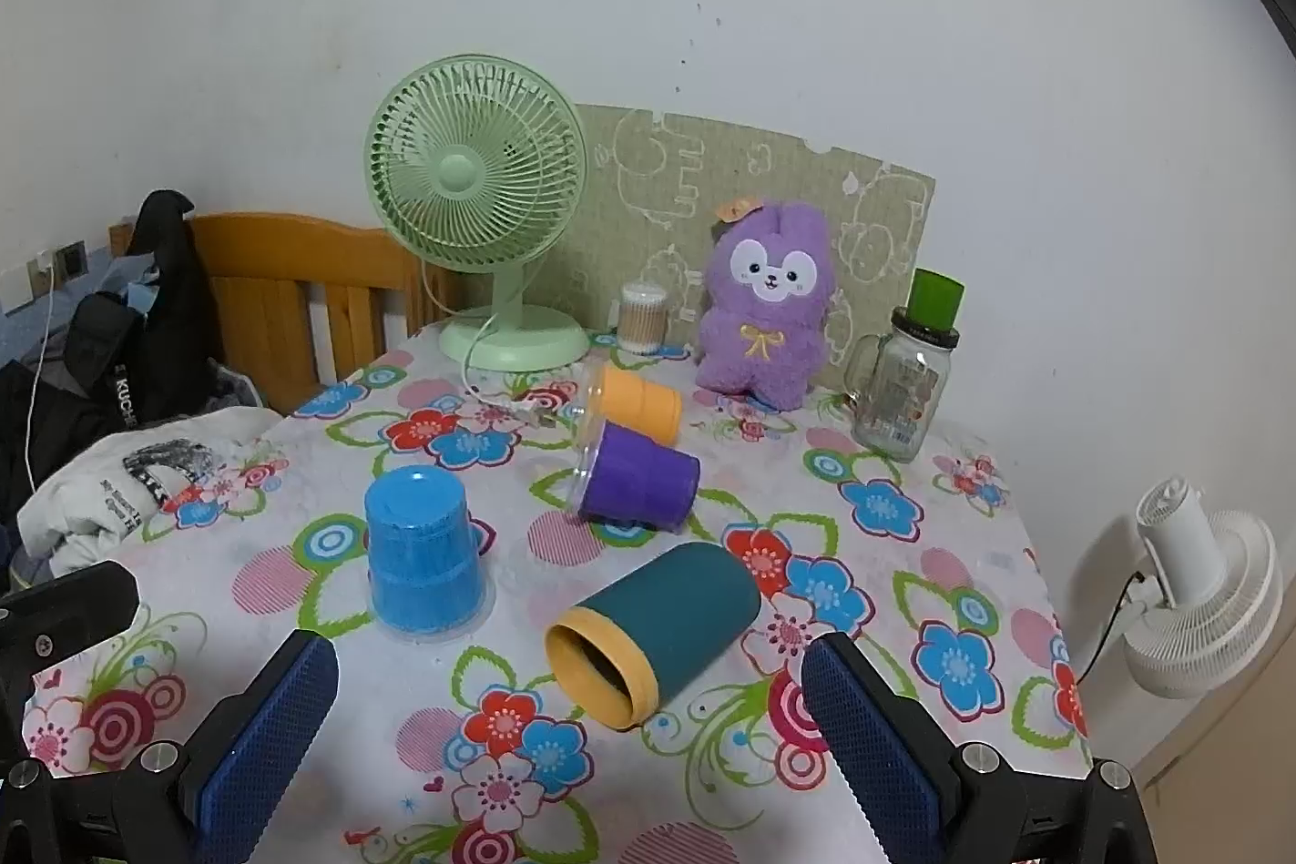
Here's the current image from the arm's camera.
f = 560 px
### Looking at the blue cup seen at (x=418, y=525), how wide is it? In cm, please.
about 5.7 cm

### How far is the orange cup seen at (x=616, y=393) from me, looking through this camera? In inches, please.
about 16.9 in

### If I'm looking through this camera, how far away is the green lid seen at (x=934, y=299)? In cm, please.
about 41.3 cm

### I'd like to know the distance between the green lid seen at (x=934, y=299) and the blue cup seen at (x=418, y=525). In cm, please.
about 47.1 cm

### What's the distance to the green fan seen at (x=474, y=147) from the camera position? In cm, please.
about 42.1 cm

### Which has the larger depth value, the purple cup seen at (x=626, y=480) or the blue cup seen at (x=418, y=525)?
the purple cup

